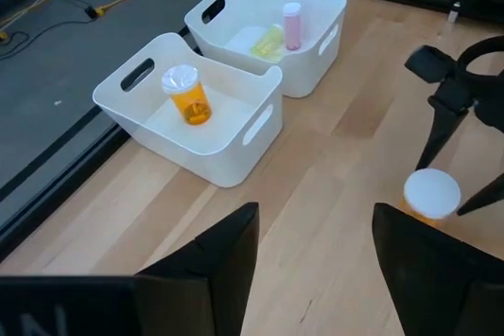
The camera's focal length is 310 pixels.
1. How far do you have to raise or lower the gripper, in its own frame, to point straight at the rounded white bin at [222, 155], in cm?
3.6 down
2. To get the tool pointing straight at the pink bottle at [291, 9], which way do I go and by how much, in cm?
0.6 to the left, 11.9 up
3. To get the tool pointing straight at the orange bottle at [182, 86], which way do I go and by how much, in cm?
13.3 to the left, 2.3 up
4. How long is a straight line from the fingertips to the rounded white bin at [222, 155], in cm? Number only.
20.7
